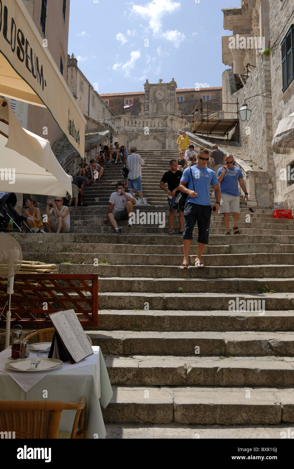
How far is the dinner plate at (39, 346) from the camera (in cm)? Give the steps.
Edge pixels: (28, 347), (50, 346)
Real size ~ 18.4 cm
Apparent size = sqrt((50 - 28)**2 + (347 - 346)**2) = 22 px
Focal length ~ 400 px
Depth = focal length * real size / apparent size = 400 * 18.4 / 22 = 334.5 cm
